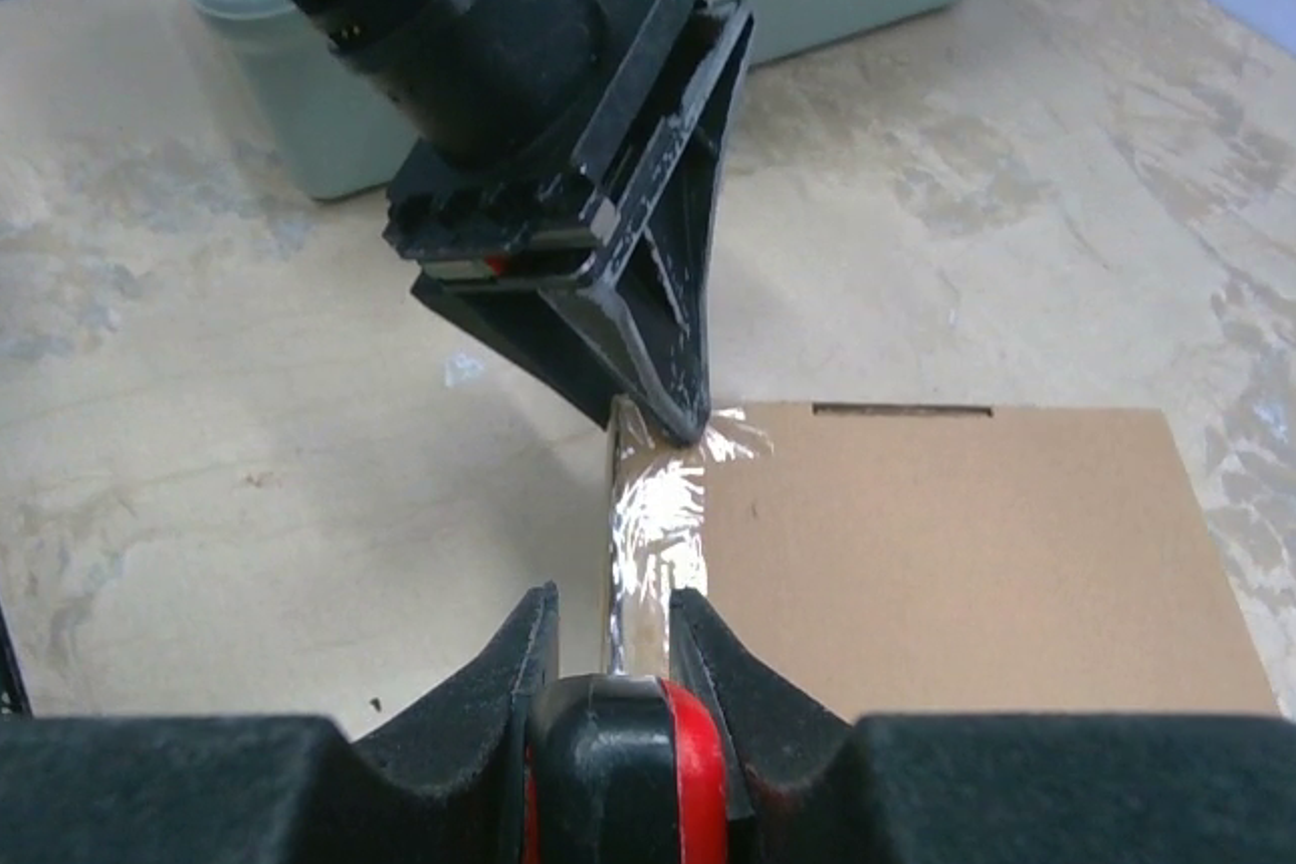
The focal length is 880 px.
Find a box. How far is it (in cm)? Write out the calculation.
Pixel: (947, 555)
Edges: (611, 561), (1218, 561)
Apparent span = 1218 - 611 = 607 px
Physical span ≈ 18.0 cm
Distance from the camera = focal length · physical span / apparent span = 880 · 18.0 / 607 = 26.1 cm
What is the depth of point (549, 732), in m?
0.084
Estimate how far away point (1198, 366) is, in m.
0.379
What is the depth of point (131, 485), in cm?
31.8
